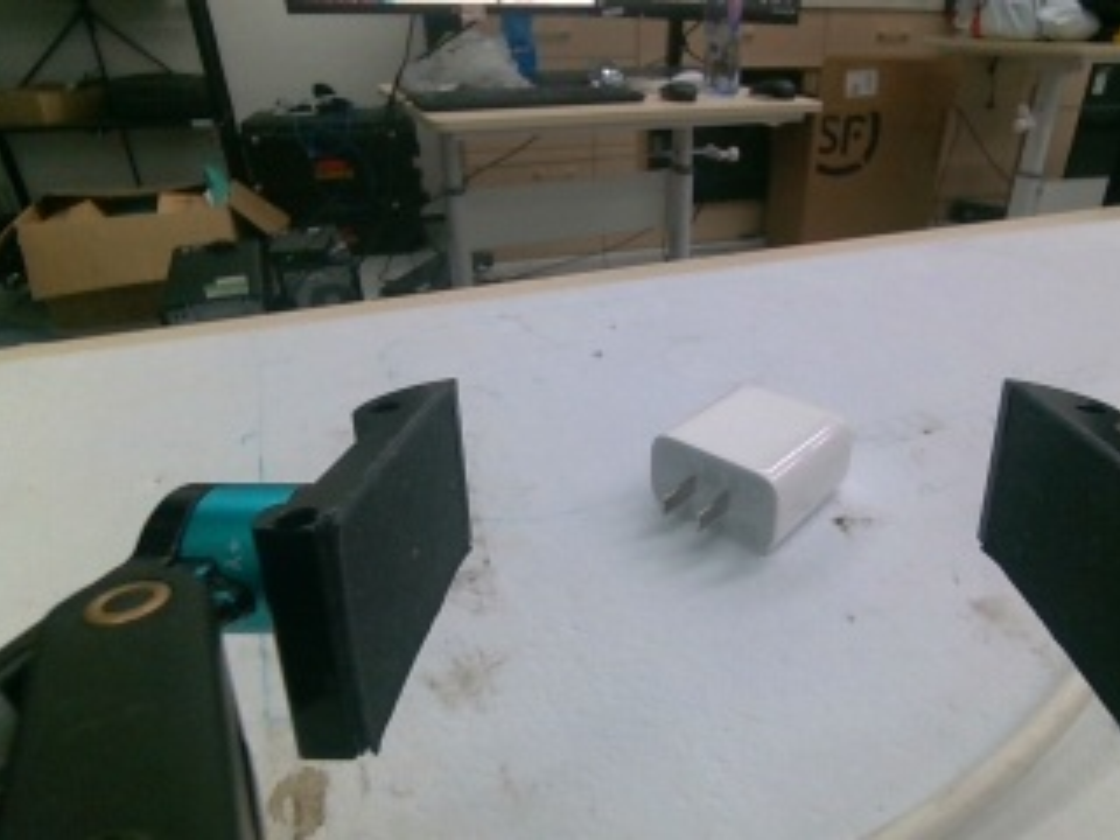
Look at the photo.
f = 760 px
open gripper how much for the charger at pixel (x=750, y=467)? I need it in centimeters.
5.6
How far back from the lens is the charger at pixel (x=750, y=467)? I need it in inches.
8.8
